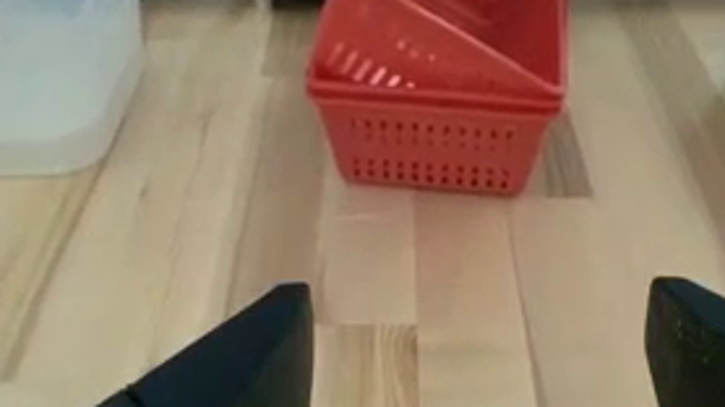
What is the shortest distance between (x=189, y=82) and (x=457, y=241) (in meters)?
0.199

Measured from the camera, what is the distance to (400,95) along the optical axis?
0.362 metres

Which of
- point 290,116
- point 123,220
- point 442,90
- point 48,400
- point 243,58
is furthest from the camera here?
point 243,58

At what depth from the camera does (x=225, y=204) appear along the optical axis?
1.326 ft

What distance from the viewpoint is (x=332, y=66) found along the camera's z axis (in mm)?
373

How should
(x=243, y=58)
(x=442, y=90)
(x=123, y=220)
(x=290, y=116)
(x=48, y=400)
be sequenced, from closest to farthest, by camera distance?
(x=48, y=400), (x=442, y=90), (x=123, y=220), (x=290, y=116), (x=243, y=58)

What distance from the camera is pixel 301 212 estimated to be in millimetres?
400

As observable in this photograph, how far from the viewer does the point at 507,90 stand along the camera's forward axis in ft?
1.167

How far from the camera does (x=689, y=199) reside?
40.0cm

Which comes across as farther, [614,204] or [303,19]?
[303,19]

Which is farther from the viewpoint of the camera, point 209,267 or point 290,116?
point 290,116

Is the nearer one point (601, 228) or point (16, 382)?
point (16, 382)

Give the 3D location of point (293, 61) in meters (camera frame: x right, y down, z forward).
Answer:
(-0.041, -0.085, 0.503)

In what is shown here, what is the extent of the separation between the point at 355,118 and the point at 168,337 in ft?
0.402

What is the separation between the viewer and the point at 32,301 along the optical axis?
1.177 ft

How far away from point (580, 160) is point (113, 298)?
23.3 centimetres

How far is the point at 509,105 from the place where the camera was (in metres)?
0.355

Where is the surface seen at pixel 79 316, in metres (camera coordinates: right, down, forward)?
(-0.115, 0.046, 0.352)

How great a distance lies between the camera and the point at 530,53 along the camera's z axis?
1.410 ft

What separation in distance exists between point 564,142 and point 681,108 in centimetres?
7.7

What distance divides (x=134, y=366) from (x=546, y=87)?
0.200 metres

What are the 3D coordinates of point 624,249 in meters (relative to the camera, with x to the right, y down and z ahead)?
(0.118, 0.020, 0.375)

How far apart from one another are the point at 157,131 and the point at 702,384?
39.3cm
